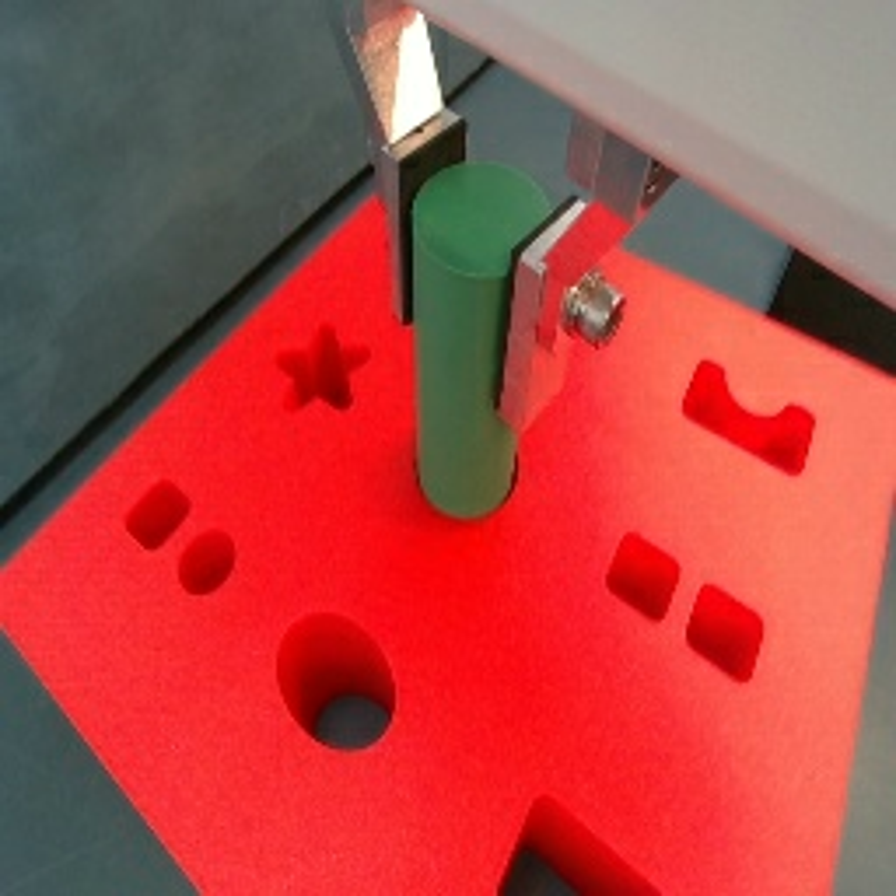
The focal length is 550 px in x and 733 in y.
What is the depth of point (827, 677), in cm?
14.7
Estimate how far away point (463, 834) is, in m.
0.13
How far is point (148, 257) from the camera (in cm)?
28.8
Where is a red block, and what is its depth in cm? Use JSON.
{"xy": [554, 680], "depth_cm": 15.0}
